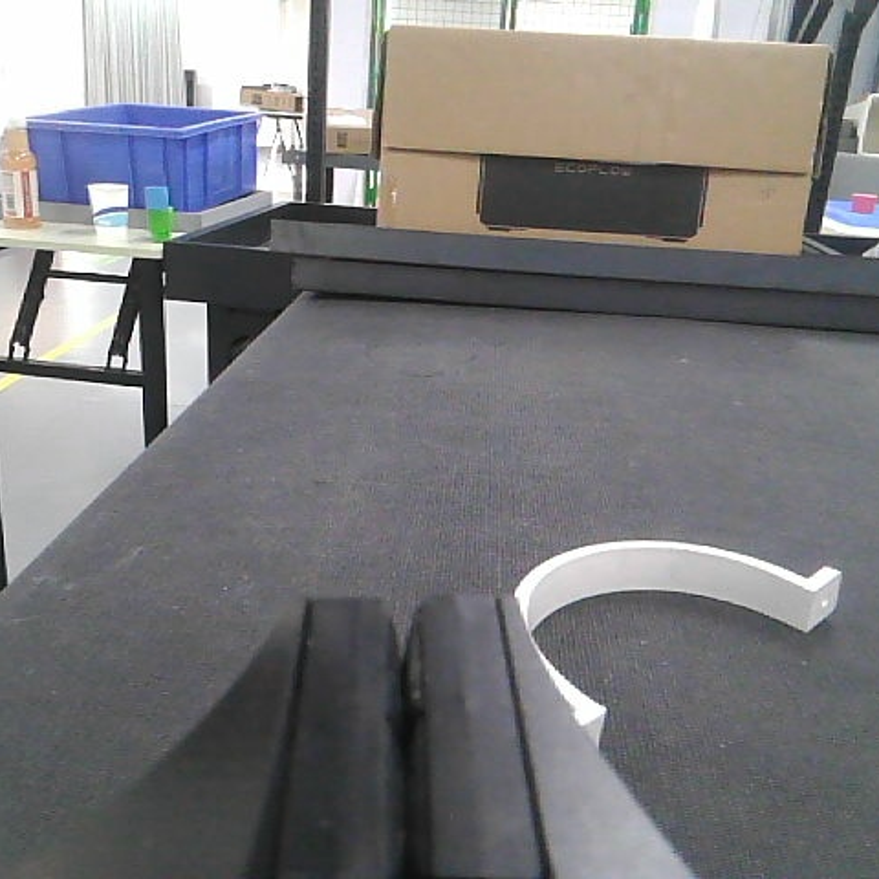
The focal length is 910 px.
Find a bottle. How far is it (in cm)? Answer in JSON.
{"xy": [17, 160], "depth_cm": 153.9}
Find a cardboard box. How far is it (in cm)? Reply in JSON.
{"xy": [656, 141], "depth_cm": 96.8}
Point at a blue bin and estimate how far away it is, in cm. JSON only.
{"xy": [196, 151], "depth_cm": 166.4}
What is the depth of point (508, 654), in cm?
9.5
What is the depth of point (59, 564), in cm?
46.4
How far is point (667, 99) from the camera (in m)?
0.957
